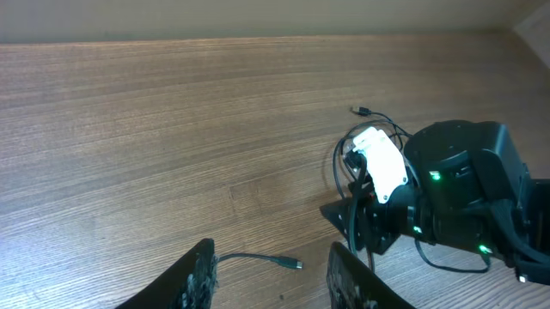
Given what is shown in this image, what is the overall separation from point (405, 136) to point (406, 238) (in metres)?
0.19

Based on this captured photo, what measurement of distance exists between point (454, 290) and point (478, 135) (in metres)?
0.31

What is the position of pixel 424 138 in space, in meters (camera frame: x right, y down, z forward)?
(0.127, -0.014, 0.236)

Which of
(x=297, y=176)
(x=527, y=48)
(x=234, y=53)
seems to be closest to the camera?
(x=297, y=176)

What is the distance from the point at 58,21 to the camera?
399 millimetres

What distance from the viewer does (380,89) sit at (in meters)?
0.55

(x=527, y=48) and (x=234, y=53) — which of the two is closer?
(x=234, y=53)

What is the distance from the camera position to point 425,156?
8.70 inches

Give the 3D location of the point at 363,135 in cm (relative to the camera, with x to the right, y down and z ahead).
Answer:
(9.8, -2.2, 30.9)

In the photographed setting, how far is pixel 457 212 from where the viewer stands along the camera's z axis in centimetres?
22.8

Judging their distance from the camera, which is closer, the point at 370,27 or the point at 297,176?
the point at 297,176

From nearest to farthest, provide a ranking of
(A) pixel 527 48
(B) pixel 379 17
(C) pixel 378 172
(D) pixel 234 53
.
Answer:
(C) pixel 378 172
(D) pixel 234 53
(B) pixel 379 17
(A) pixel 527 48

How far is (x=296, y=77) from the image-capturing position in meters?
0.51

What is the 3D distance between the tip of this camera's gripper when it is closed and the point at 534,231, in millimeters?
228

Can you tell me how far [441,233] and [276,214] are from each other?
19.9 centimetres

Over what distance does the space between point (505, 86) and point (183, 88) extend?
0.76m

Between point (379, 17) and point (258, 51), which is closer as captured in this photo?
point (258, 51)

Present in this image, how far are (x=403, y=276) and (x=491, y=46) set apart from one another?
0.72 m

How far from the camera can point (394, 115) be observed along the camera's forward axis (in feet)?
1.74

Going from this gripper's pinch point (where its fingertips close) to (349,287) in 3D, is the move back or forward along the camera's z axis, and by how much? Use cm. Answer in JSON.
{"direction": "back", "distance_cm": 2.4}

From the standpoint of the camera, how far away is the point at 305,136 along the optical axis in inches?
17.90

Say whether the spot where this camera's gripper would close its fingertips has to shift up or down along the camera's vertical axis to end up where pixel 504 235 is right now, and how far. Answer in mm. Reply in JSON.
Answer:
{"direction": "down", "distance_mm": 27}

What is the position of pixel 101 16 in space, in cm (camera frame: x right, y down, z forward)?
(-26.1, -20.8, 41.5)

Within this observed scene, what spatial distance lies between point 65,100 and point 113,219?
0.18 metres

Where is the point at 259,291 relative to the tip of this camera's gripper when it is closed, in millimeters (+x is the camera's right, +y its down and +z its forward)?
(-18, 131, 240)

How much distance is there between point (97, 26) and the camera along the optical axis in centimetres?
42.5

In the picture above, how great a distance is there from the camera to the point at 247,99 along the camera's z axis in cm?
45.9
